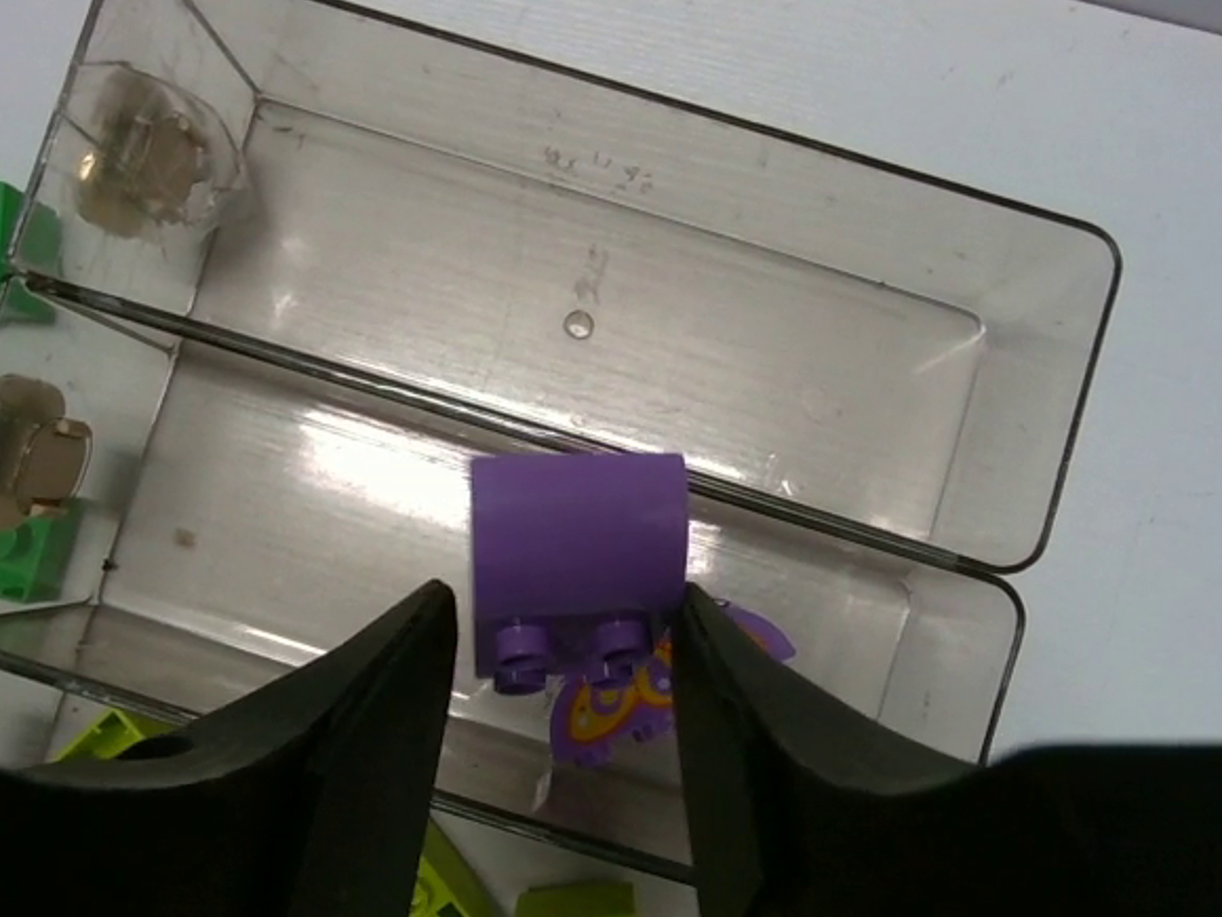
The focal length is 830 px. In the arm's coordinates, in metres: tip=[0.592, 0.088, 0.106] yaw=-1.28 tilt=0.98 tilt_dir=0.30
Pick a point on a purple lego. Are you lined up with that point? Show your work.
Purple lego: at (580, 538)
Spot straight below the gripper: (562, 601)
Offset right in the image: about 0.004 m
Offset up in the image: about 0.010 m
Image right, in the arm's axes = (cos(yaw), sin(yaw)) = (cos(-1.28), sin(-1.28)) = (0.287, -0.958)
Image up, in the arm's axes = (-sin(yaw), cos(yaw)) = (0.958, 0.287)
Move = offset right * image right + offset up * image up = 0.004 * (0.287, -0.958) + 0.010 * (0.958, 0.287) = (0.011, -0.001) m
New position = tip + move = (0.592, 0.088) + (0.011, -0.001) = (0.603, 0.087) m
Length of the move = sqrt(0.011^2 + (-0.001)^2) = 0.011 m
Lined up (within 0.02 m)? 0.011 < 0.02, so yes
